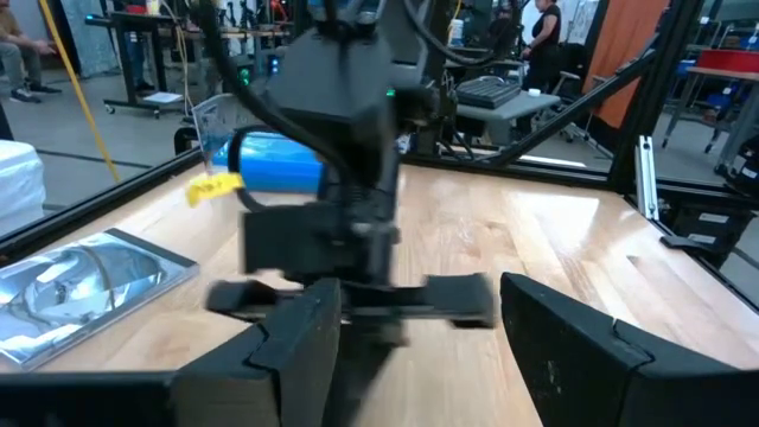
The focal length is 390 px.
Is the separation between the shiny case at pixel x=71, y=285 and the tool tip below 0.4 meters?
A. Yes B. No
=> A
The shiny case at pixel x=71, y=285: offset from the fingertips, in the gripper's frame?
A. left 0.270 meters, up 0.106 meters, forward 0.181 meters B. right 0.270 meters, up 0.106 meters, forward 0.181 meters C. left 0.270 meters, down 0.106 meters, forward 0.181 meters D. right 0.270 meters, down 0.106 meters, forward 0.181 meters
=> C
